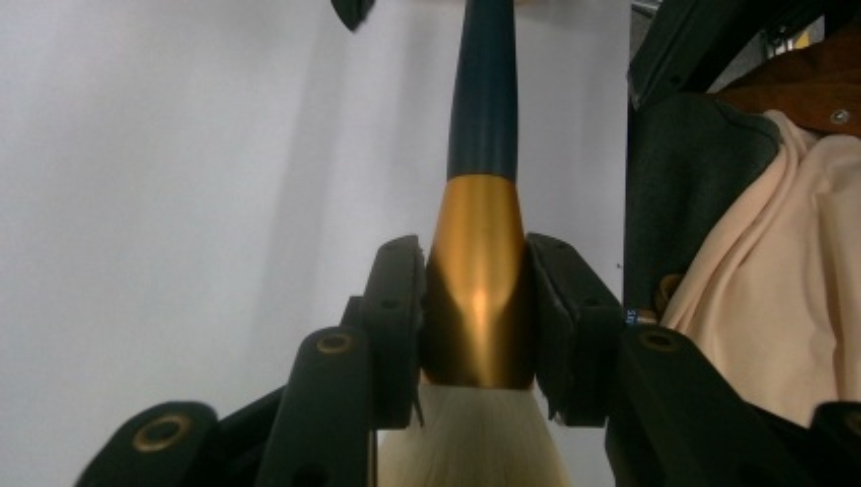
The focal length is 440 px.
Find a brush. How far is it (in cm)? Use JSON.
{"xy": [482, 441], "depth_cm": 7.1}
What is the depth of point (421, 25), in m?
0.22
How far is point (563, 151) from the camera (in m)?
0.22
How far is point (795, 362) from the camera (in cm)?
22.3
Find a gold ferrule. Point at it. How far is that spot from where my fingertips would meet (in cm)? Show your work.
Where the fingertips would meet: at (468, 273), depth ≈ 11.4 cm
Gold ferrule: at (476, 333), depth ≈ 7.8 cm
Forward = object depth - fingertip depth = 7.8 - 11.4 = -3.6 cm
Right of the fingertips ≈ -0.2 cm
Down from the fingertips ≈ 0.8 cm
Total distance = sqrt(forward^2 + right^2 + down^2) = sqrt((-3.6)^2 + (-0.2)^2 + 0.8^2) = 3.7 cm
